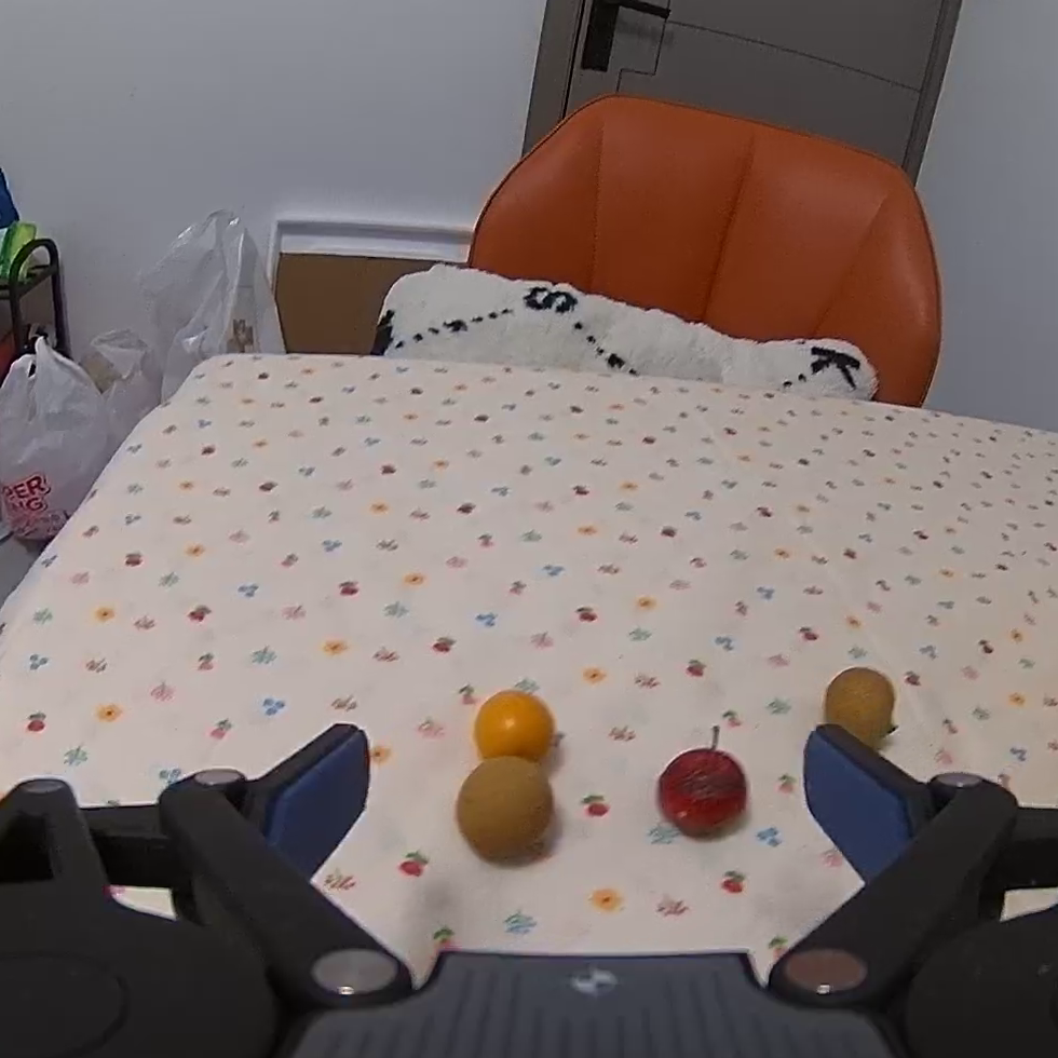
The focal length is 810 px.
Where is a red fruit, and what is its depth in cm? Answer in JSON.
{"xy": [704, 791], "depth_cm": 21.8}
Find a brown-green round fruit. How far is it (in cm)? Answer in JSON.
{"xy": [506, 810], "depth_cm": 19.8}
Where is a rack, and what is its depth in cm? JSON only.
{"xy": [17, 296], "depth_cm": 122.7}
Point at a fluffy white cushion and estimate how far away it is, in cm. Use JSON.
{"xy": [623, 338], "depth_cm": 72.6}
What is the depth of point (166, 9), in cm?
115.5
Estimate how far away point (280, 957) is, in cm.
6.1
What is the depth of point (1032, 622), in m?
0.343
